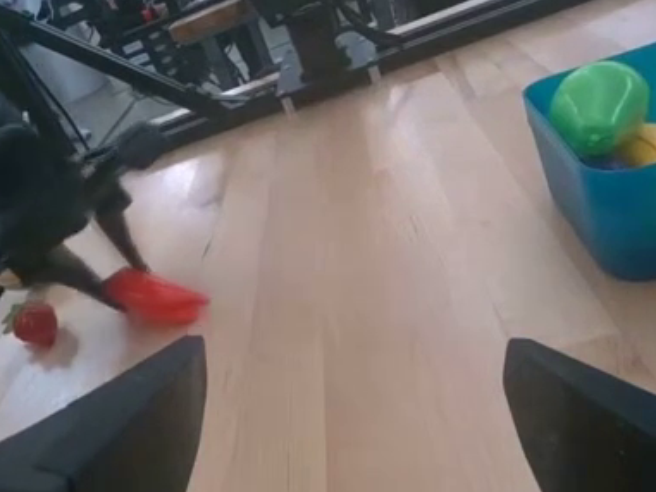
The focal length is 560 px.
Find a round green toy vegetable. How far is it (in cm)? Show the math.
Pixel: (600, 98)
Edges: (569, 74), (629, 135)
Apparent span = √((629 - 569)² + (135 - 74)²) = 86 px
Actual span ≈ 4.7 cm
Depth = focal length × actual span / apparent span = 560 × 4.7 / 86 = 30.6 cm
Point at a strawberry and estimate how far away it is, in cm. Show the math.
Pixel: (30, 320)
Edges: (9, 314), (58, 330)
Apparent span = √((58 - 9)² + (330 - 314)²) = 52 px
Actual span ≈ 3.8 cm
Depth = focal length × actual span / apparent span = 560 × 3.8 / 52 = 40.9 cm
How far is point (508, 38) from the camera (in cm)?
59.9
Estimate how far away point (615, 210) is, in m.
0.24
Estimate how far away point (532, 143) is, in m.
0.41
